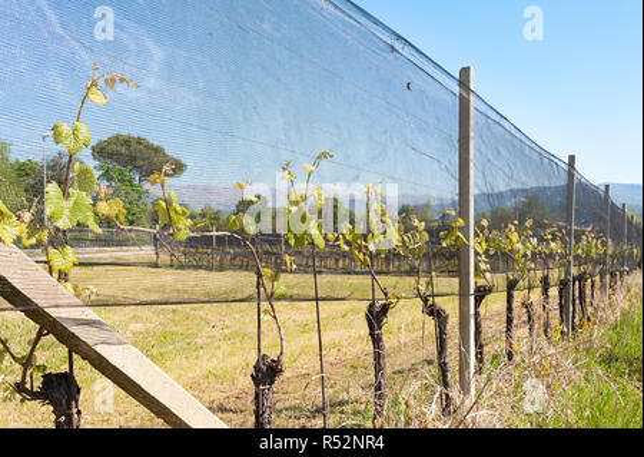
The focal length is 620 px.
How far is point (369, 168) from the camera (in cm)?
297.6
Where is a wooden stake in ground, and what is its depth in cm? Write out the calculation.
Position in the image: (467, 231)
Edge pixels: (467, 68), (467, 397)
Apparent span = 397 - 68 = 329 px
Physical span ≈ 195.0 cm
Distance from the camera = focal length · physical span / apparent span = 620 · 195.0 / 329 = 367.5 cm
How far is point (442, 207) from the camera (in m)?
3.64
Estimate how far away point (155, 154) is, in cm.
213.0
